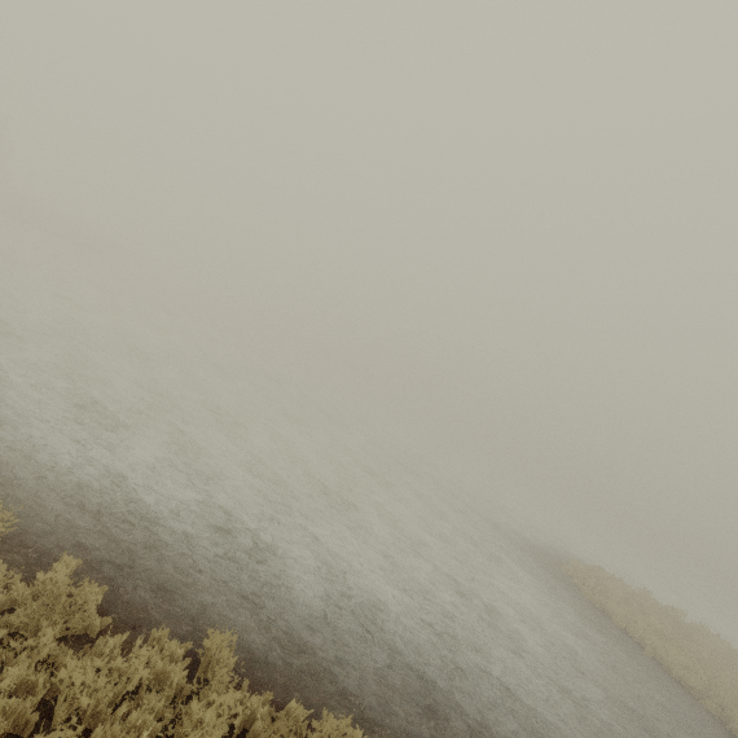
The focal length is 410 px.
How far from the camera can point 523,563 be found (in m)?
17.8

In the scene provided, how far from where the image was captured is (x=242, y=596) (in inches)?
291

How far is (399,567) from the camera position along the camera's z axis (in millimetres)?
11619

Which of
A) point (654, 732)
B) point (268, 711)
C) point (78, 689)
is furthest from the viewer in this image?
point (654, 732)

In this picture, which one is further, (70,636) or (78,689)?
(70,636)

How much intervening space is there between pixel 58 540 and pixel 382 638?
19.5 ft

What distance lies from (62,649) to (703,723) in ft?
55.0

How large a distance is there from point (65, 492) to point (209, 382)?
1172cm

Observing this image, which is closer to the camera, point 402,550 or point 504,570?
point 402,550

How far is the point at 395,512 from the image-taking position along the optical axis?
15741 millimetres

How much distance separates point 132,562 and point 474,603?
9.17 meters

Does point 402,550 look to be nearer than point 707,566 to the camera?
Yes

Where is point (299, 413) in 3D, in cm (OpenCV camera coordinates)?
(-368, 238, 2230)

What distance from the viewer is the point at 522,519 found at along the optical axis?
87.6ft

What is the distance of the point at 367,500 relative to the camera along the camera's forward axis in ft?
50.4

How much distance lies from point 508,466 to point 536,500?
1779 cm

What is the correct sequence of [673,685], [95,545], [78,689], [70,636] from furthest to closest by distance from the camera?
[673,685], [95,545], [70,636], [78,689]

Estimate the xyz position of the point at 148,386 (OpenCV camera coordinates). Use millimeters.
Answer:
(-7683, 603, 14601)

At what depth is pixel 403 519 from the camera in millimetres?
15383

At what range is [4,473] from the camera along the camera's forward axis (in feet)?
23.4
